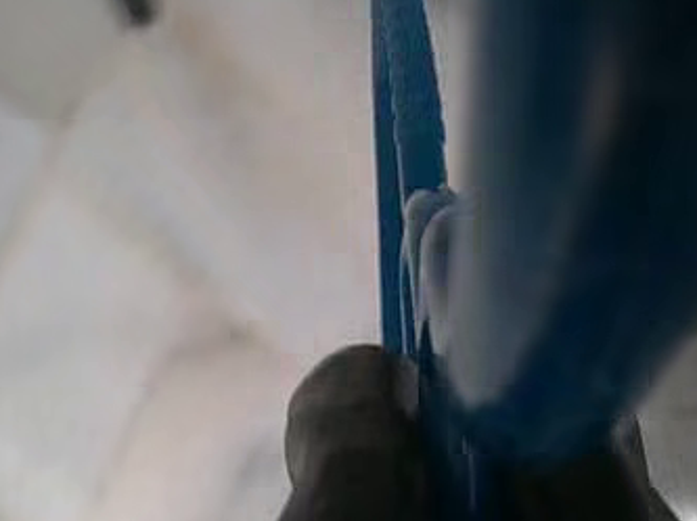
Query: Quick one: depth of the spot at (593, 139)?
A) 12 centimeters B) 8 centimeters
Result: B) 8 centimeters
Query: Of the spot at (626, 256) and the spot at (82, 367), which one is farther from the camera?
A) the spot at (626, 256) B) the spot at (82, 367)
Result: B) the spot at (82, 367)
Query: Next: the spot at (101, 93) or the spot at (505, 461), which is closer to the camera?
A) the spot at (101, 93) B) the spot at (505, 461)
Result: B) the spot at (505, 461)
